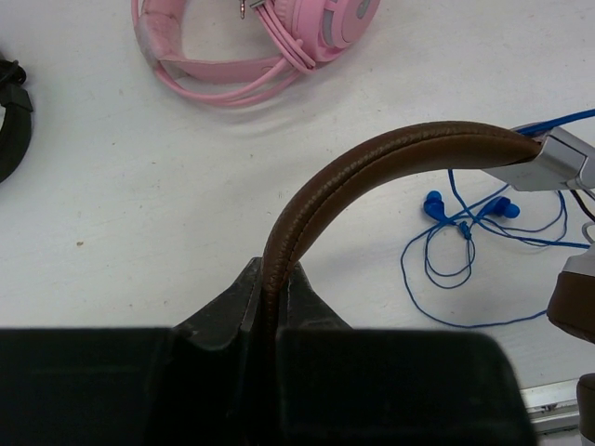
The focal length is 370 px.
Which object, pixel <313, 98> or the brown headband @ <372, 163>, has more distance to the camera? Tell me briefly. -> Probably pixel <313, 98>.
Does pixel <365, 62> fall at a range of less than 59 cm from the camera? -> Yep
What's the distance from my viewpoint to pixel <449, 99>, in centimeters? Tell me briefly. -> I'd say 31.5 cm.
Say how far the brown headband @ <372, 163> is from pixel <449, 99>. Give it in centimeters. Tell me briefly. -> About 25.0 cm, straight-line.
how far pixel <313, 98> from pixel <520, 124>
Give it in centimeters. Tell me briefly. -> The distance is about 17.9 cm.
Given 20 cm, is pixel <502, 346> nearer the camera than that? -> Nope
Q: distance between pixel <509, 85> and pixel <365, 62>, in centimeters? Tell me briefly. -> Estimated: 12.4 cm.
